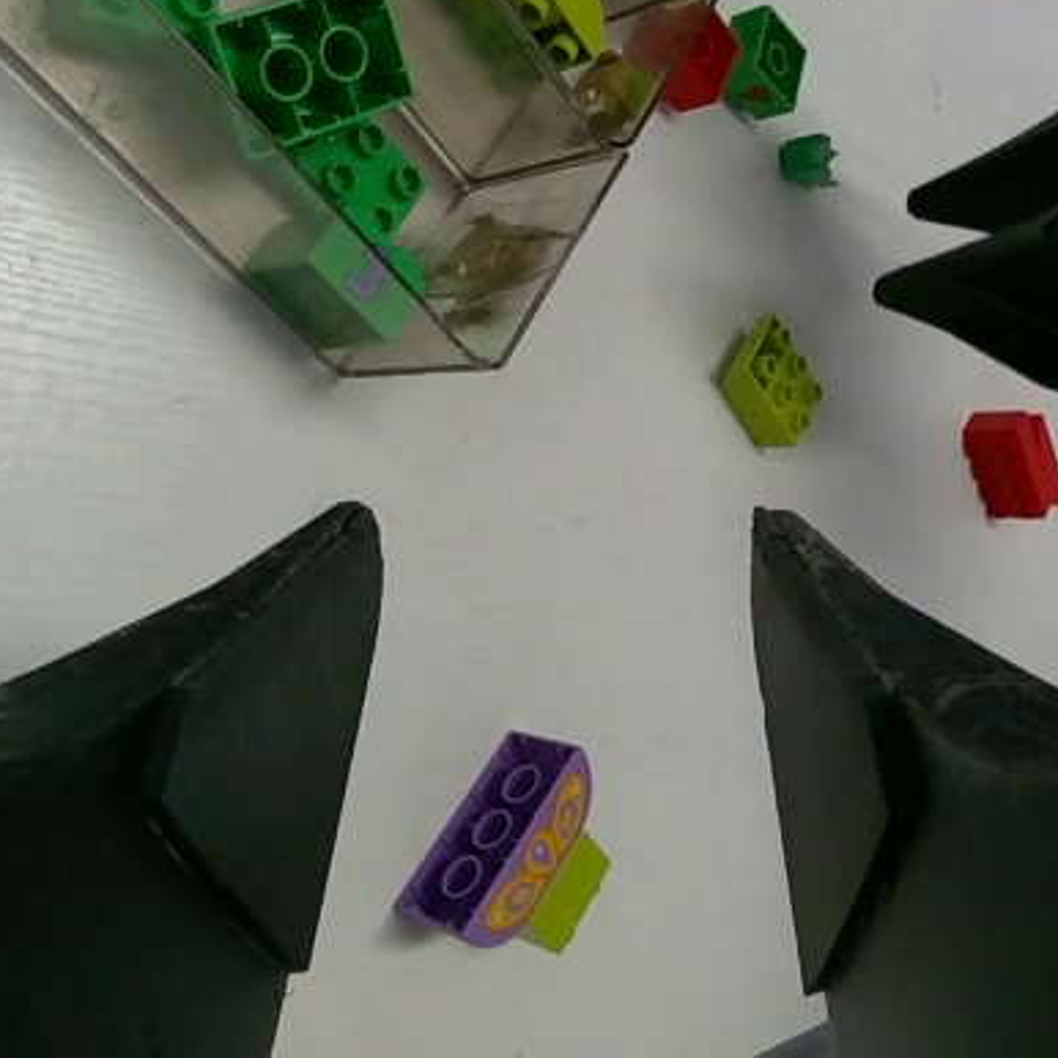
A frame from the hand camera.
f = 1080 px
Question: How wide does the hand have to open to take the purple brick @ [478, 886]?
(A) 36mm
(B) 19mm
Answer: A

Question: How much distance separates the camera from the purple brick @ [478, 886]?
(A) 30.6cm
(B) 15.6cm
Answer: A

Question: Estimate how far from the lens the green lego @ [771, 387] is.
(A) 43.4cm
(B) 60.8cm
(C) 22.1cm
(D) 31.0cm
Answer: A

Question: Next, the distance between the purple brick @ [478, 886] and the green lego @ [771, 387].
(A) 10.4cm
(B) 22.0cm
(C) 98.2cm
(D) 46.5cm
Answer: B

